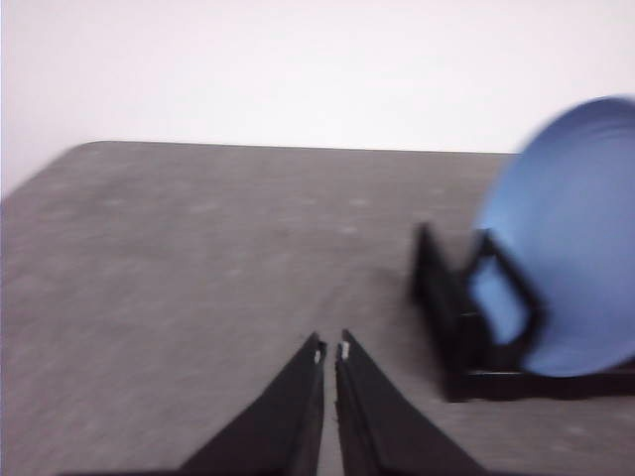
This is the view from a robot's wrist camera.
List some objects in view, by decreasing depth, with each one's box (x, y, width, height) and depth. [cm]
blue plate: [471, 98, 164, 279]; 35.4 cm
black dish rack: [409, 224, 226, 178]; 31.6 cm

